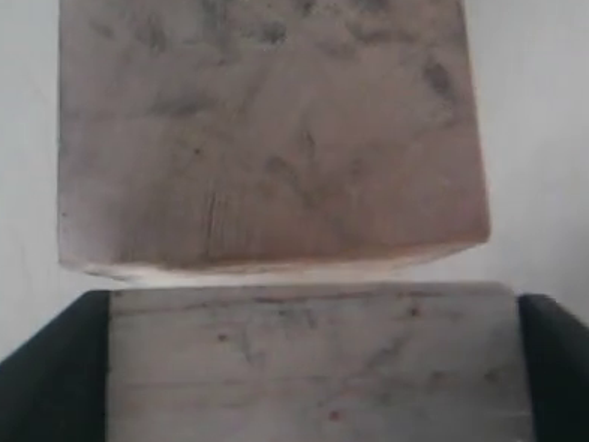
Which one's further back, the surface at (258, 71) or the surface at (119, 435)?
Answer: The surface at (258, 71)
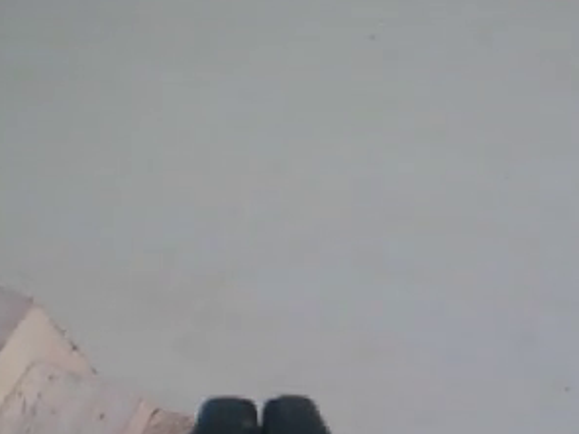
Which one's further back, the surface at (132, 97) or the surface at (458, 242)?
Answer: The surface at (132, 97)
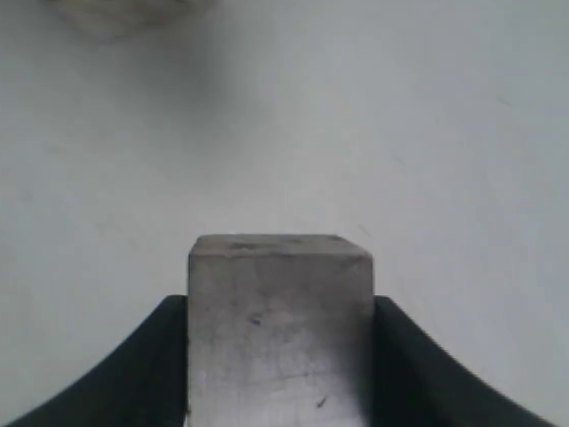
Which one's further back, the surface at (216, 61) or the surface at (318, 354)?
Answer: The surface at (216, 61)
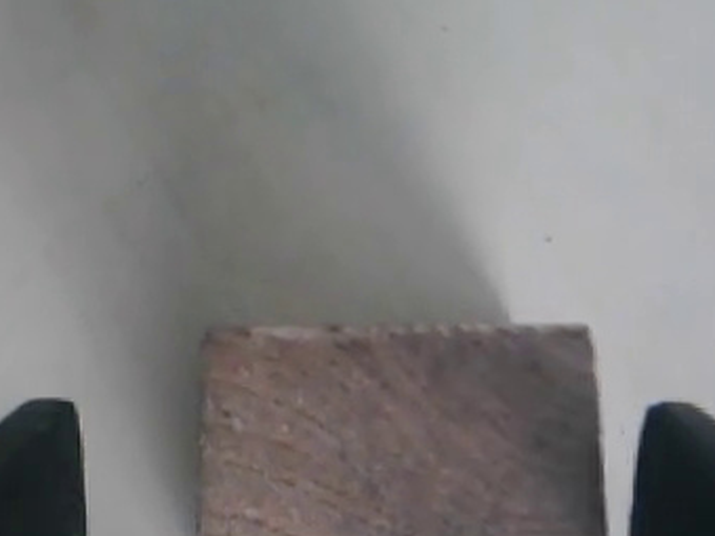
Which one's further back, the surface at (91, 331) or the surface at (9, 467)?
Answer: The surface at (91, 331)
